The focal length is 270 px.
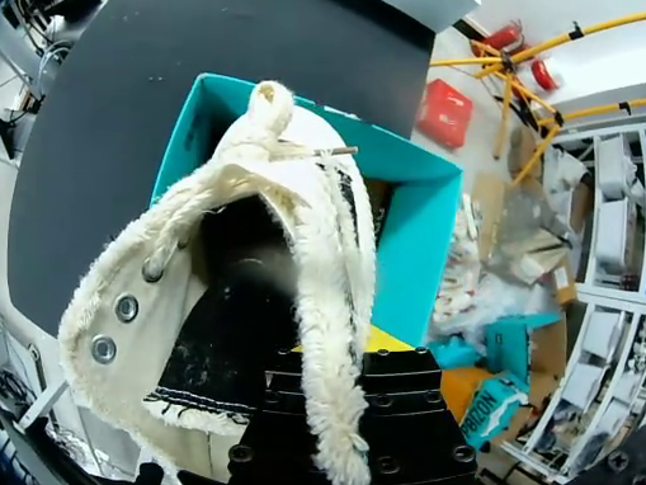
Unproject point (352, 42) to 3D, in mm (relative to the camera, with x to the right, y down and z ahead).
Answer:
(40, -346, 371)

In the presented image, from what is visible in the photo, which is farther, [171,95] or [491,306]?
[491,306]

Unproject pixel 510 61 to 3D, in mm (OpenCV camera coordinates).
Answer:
(962, -959, 910)

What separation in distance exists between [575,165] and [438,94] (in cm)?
139.6

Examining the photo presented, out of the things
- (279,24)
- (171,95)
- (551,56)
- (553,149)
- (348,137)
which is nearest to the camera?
(348,137)

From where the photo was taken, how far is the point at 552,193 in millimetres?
1453

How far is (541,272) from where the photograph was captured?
116.1 cm

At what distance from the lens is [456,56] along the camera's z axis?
4.211 ft

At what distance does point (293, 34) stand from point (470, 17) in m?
1.726

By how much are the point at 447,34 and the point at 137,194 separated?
194.9cm

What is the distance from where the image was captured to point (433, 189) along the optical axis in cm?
30.3

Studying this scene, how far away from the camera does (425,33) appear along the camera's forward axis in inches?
16.07

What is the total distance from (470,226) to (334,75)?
4.178 ft

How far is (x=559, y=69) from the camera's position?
3.392ft

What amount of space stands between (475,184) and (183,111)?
5.183 feet

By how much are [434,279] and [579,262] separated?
1933 millimetres

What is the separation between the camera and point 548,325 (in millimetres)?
964

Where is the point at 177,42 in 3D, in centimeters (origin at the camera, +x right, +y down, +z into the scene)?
(-24.6, -30.6, 29.0)

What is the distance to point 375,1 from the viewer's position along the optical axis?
371 mm

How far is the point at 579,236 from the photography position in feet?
4.205

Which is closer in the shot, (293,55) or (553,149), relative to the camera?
(293,55)

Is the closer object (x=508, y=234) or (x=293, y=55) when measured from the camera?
(x=293, y=55)

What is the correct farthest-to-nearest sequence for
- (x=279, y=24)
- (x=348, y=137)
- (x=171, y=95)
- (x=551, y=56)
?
(x=551, y=56), (x=279, y=24), (x=171, y=95), (x=348, y=137)
